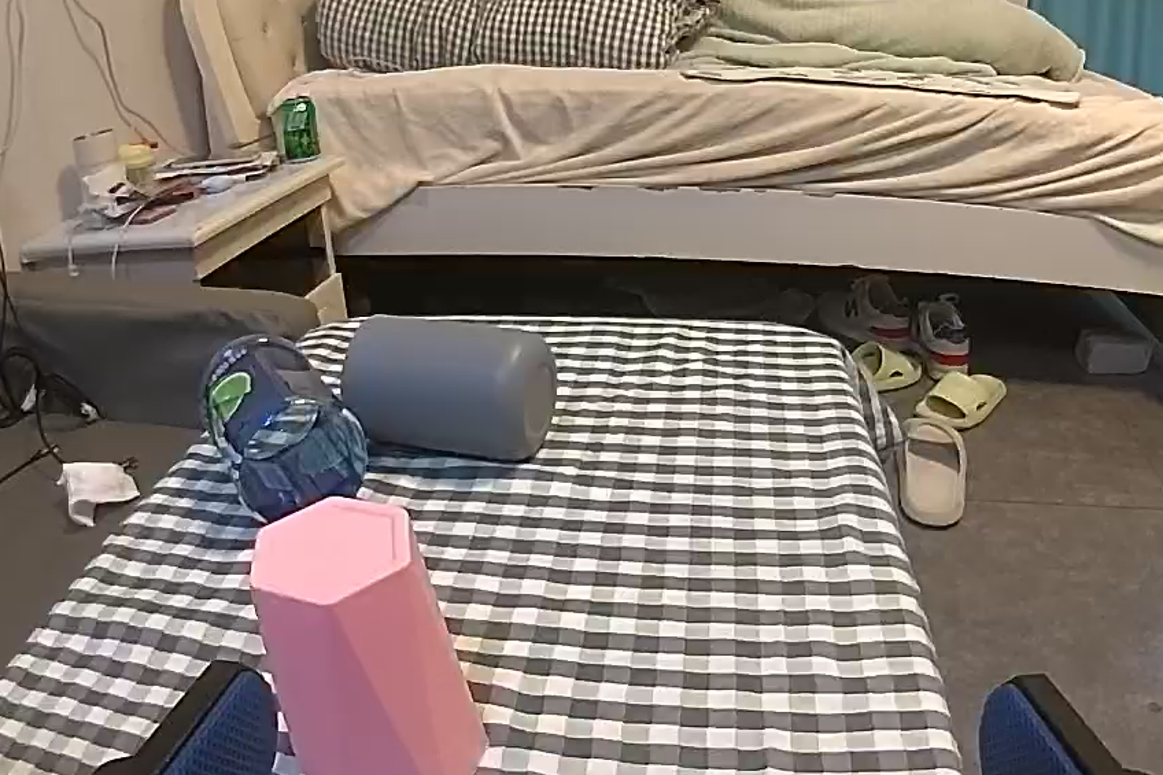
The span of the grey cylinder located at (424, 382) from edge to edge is 6.8cm.
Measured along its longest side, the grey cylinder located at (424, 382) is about 11.3cm.
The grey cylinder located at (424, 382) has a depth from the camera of 42.7cm.
